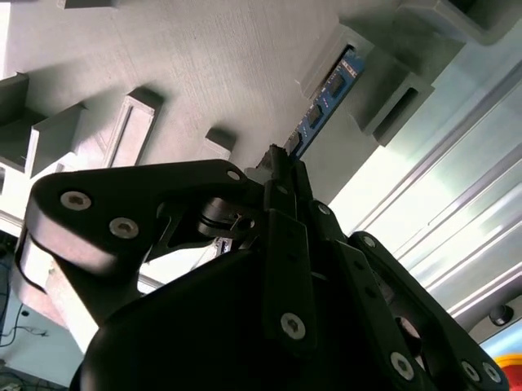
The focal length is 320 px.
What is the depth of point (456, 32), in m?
0.129
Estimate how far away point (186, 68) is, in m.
0.173
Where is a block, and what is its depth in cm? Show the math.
Position in the image: (142, 103)
Edges: (115, 124), (148, 136)
Size in the image = sqrt((148 - 115)^2 + (136 - 124)^2) = 35 px
True size ≈ 1.9 cm
Distance from the camera = focal length * true size / size in the image = 320 * 1.9 / 35 = 17.4 cm
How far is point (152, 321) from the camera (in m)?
0.061
